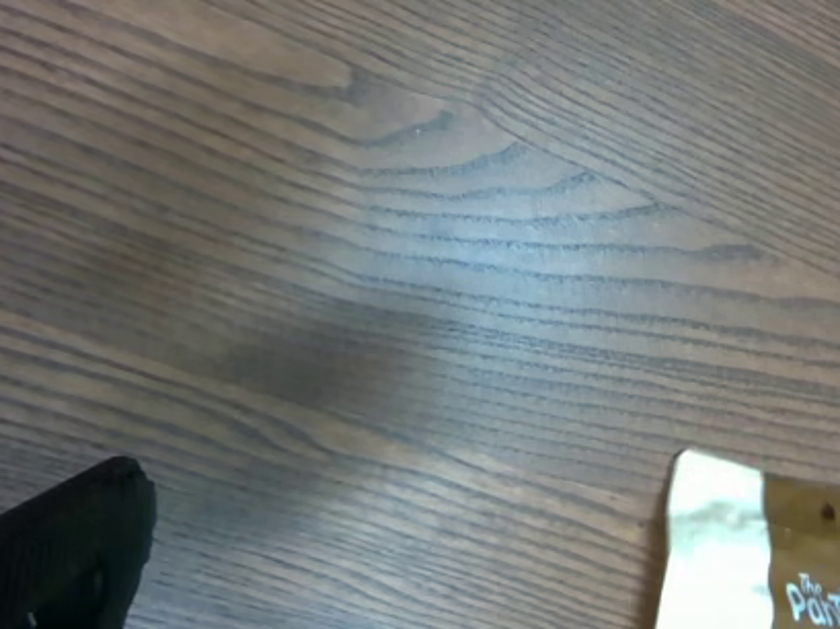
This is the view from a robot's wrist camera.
(1) Should the hand be moved left or right to match up with the packet? Return JSON.
Solution: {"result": "right"}
(2) how far forward must the claw go to be level with the packet
Report lengths in metres. Return JSON.
Solution: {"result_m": 0.119}
